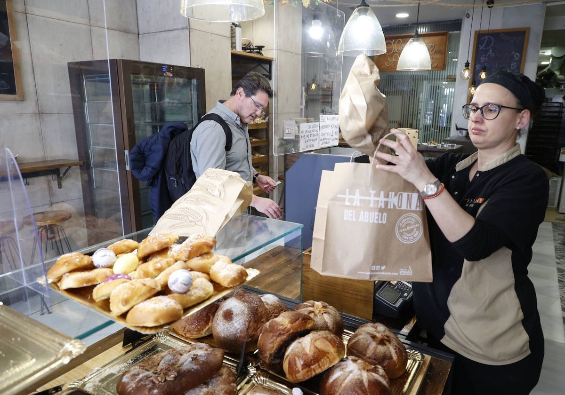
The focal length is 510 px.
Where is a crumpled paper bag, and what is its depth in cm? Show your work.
Pixel: (363, 107)
Edge pixels: (361, 54), (369, 156)
Apparent size = √((369 - 361)² + (156 - 54)²) = 102 px
Actual size ≈ 23.0 cm
Depth = focal length × actual size / apparent size = 510 × 23.0 / 102 = 115.0 cm
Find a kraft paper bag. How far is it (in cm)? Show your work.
Pixel: (370, 226)
Edge pixels: (320, 180), (430, 281)
Apparent size = √((430 - 320)² + (281 - 180)²) = 149 px
Actual size ≈ 35.5 cm
Depth = focal length × actual size / apparent size = 510 × 35.5 / 149 = 121.5 cm
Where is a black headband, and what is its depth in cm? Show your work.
Pixel: (519, 88)
Edge pixels: (492, 73), (543, 101)
Apparent size = √((543 - 492)² + (101 - 73)²) = 58 px
Actual size ≈ 14.9 cm
Depth = focal length × actual size / apparent size = 510 × 14.9 / 58 = 131.0 cm
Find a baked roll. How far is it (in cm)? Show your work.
Pixel: (379, 348)
Edge pixels: (355, 332), (406, 366)
Apparent size = √((406 - 355)² + (366 - 332)²) = 61 px
Actual size ≈ 13.9 cm
Depth = focal length × actual size / apparent size = 510 × 13.9 / 61 = 116.2 cm
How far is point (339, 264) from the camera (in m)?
1.232
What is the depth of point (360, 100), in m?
1.130
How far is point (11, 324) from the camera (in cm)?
97.5
